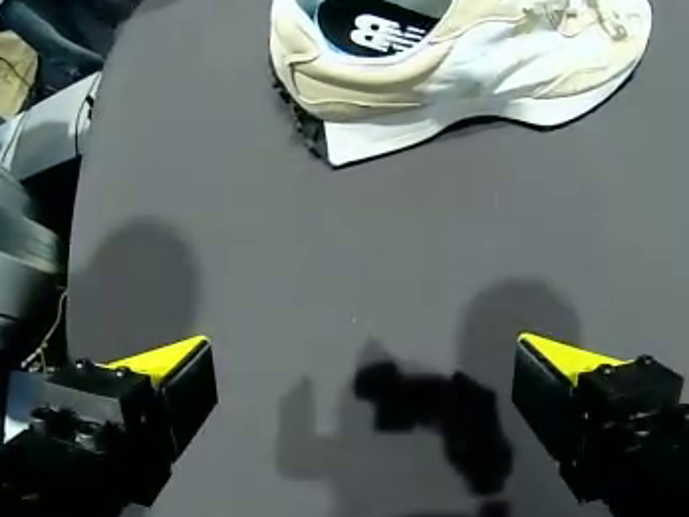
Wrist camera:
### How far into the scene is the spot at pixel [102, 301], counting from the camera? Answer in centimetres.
30.9 cm.

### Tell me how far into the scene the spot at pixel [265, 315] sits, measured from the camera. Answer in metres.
Its depth is about 0.275 m.

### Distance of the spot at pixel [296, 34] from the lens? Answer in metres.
I'd say 0.198 m.

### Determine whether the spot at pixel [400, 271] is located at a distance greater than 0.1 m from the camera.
yes

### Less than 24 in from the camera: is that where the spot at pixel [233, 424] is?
yes

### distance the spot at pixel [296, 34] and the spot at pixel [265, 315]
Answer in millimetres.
Straight line: 175 mm.

